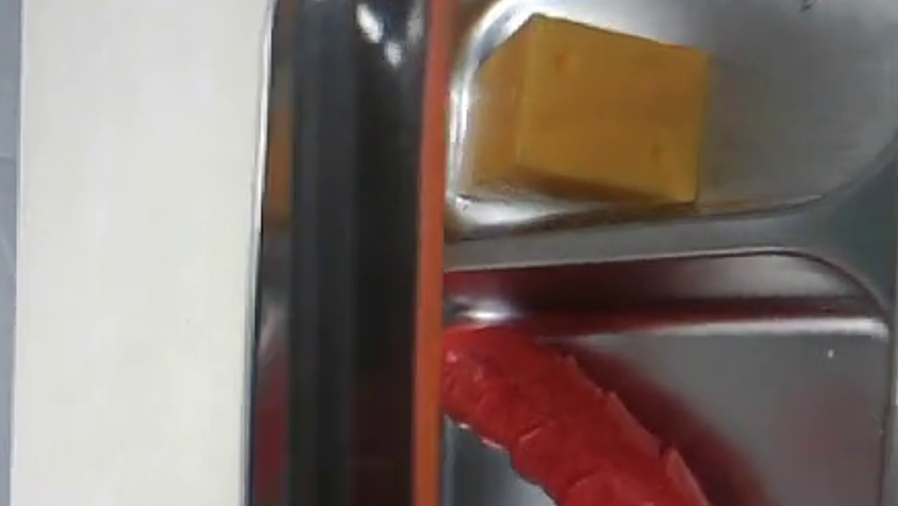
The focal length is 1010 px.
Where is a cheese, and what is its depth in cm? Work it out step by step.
Pixel: (588, 114)
Endpoints: (478, 101), (701, 122)
Size in pixels = sqrt((701 - 478)**2 + (122 - 101)**2) = 224 px
True size ~ 5.0 cm
Distance from the camera = focal length * true size / size in pixels = 1010 * 5.0 / 224 = 22.5 cm
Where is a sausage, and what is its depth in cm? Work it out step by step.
Pixel: (525, 395)
Endpoints: (548, 494), (626, 412)
Size in pixels = sqrt((626 - 548)**2 + (494 - 412)**2) = 113 px
True size ~ 2.6 cm
Distance from the camera = focal length * true size / size in pixels = 1010 * 2.6 / 113 = 23.2 cm
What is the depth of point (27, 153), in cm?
46.1
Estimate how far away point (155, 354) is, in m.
0.382
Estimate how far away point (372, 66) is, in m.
0.077
